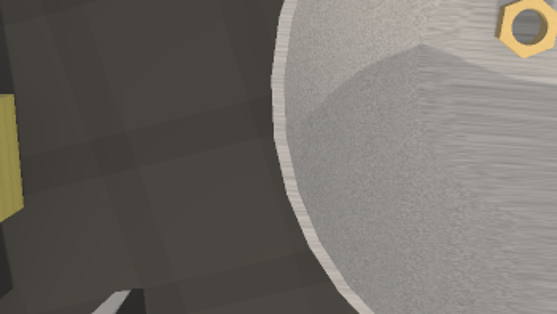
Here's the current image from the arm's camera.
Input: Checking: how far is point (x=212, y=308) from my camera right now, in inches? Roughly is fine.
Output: Approx. 9 in
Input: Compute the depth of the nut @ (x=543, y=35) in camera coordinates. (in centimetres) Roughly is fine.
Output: Approx. 18 cm
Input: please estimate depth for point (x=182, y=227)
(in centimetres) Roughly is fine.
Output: Approx. 22 cm
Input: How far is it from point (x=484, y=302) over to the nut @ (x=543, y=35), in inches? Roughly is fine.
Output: Approx. 3 in
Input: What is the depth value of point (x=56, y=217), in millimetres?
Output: Approx. 226 mm
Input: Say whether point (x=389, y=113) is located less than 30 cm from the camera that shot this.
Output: Yes
